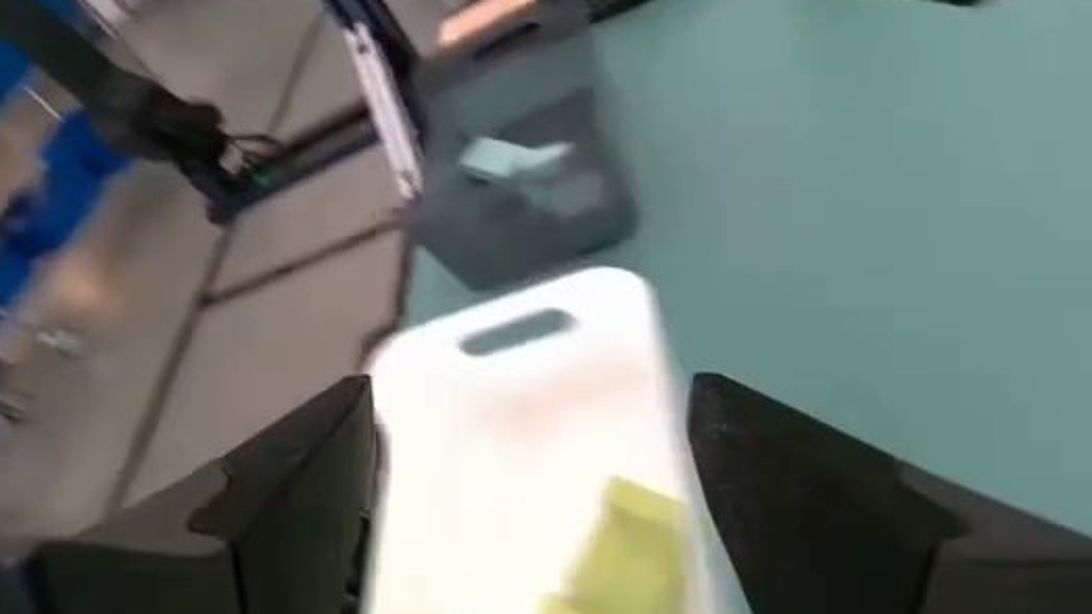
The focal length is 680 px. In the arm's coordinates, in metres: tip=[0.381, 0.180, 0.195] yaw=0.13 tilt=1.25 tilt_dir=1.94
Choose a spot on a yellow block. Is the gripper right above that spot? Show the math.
Yellow block: at (623, 550)
Where the gripper would land: below the picture
Error right in the picture ≈ -0.058 m
Error up in the picture ≈ 0.064 m
Picture right, in the arm's axes = (cos(yaw), sin(yaw)) = (cos(0.13), sin(0.13)) = (0.992, 0.130)
Picture up, in the arm's axes = (-sin(yaw), cos(yaw)) = (-0.130, 0.992)
Move = error right · picture right + error up · picture up = -0.058 · (0.992, 0.130) + 0.064 · (-0.130, 0.992) = (-0.066, 0.056) m
Target = tip + move = (0.381, 0.180) + (-0.066, 0.056) = (0.315, 0.236) m
Distance to move = √((-0.066)² + 0.056²) = 0.087 m
Lined up (within 0.02 m)? 0.087 ≥ 0.02, so no
